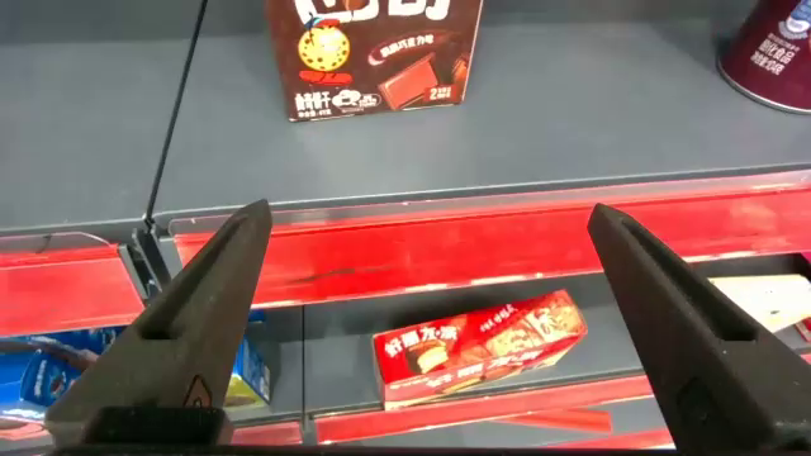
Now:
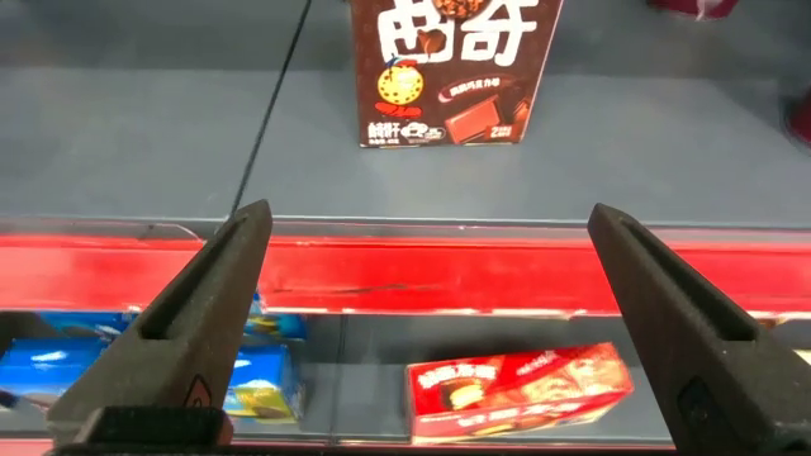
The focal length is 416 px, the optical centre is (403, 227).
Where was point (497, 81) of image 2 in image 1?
[431, 38]
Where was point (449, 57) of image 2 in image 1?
[375, 14]
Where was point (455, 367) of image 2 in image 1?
[419, 332]
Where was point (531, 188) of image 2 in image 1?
[476, 151]
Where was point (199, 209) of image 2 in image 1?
[108, 210]
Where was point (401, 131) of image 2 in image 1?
[331, 100]
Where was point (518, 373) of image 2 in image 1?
[482, 329]
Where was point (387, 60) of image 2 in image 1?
[305, 21]
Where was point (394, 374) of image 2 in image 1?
[360, 343]
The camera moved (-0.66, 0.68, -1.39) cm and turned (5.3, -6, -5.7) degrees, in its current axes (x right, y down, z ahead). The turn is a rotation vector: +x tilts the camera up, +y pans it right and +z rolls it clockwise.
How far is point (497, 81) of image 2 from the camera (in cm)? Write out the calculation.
Same point in image 1: (431, 38)
Lens distortion: small
Without the rotation = (431, 38) rotated by (-5.3, 6, 5.7) degrees = (490, 86)
Disparity in x = 490 - 497 = -7 px, too small to triangulate
Depth ~ 20.3 cm
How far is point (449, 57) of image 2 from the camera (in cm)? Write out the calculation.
Same point in image 1: (375, 14)
Lens distortion: small
Without the rotation = (375, 14) rotated by (-5.3, 6, 5.7) degrees = (437, 61)
Disparity in x = 437 - 449 = -12 px
Pixels from centre = 437 - 403 = 34 px
Depth = (focal length * move right - pixels from centre * move ahead) / disparity = (416 * (-0.66) - 34 * (-1.39)) / (-12) = (-274.56 - (-47.26)) / (-12) = -227.3 / (-12) = 18.9 cm
